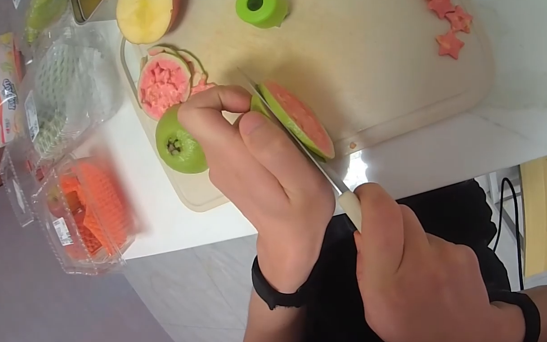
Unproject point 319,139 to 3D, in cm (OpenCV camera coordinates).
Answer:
(3.1, -2.2, 18.6)

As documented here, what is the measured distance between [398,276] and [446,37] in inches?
6.63

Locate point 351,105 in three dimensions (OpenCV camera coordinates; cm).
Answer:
(5.9, -5.1, 20.4)

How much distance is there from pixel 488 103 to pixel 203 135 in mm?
209

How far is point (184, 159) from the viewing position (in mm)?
244

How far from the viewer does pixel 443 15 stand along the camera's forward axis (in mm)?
151

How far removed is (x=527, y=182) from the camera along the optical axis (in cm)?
39.0

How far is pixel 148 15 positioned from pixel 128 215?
0.895 ft

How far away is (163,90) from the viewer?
0.25m

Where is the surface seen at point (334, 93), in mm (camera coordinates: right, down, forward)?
(46, -60, 206)

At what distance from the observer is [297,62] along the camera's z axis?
20.8 cm

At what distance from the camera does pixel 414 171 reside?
0.666 feet

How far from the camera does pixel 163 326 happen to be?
7.004 feet

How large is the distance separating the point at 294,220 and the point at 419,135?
0.12 metres

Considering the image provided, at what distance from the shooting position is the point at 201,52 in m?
0.23

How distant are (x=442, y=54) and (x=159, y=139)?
0.25 m

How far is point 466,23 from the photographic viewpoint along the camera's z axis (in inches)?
5.75
